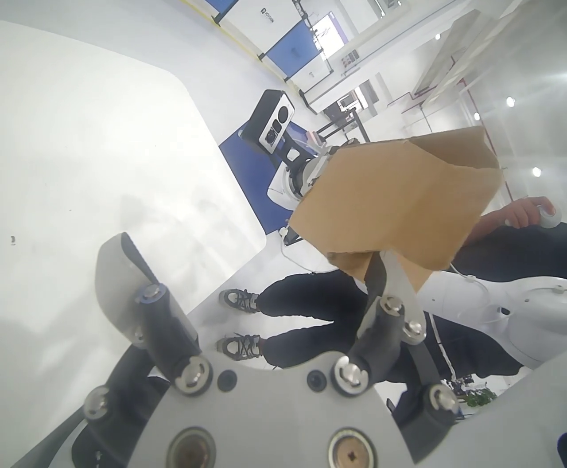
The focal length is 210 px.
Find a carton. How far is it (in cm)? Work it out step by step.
Pixel: (394, 200)
Opposite edges: (345, 272), (438, 133)
Span in the image = sqrt((438 - 345)^2 + (272 - 133)^2) = 167 px
Real span: about 9.3 cm
Depth = focal length * real span / span in the image = 210 * 9.3 / 167 = 11.7 cm
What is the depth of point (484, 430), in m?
0.192
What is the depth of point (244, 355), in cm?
115.7
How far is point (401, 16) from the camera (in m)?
3.915
